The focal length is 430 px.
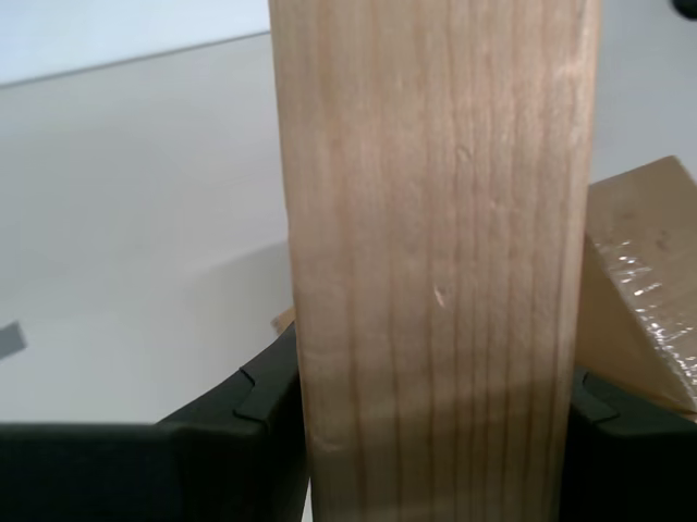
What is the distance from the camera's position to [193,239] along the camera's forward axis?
38.9 centimetres

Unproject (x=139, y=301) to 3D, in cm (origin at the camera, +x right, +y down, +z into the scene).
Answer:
(-18.4, 3.1, 36.3)

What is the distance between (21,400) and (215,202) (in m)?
0.22

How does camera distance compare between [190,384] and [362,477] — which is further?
[190,384]

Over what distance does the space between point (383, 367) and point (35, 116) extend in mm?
479

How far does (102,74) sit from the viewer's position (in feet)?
1.39

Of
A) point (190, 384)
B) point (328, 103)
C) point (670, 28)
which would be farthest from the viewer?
point (670, 28)

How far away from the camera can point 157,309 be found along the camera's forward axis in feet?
1.19

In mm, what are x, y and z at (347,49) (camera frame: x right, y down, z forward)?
(-1, -26, 51)

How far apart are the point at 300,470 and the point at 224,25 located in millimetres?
497

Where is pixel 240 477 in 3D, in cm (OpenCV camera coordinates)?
(-1.4, 2.5, 5.1)

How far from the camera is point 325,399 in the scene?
0.06m

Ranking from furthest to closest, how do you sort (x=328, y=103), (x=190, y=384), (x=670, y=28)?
(x=670, y=28)
(x=190, y=384)
(x=328, y=103)

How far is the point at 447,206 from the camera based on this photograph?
0.181 feet

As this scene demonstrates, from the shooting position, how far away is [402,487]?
0.209 feet

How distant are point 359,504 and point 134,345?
342mm

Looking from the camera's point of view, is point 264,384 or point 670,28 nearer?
point 264,384

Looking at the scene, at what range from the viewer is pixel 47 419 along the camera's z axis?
32.3cm

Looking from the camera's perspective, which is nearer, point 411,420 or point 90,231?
point 411,420

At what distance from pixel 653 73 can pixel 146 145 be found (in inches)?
26.13

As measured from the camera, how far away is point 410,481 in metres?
0.06

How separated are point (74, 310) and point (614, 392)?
1.293 ft

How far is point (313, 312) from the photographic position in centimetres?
5.8
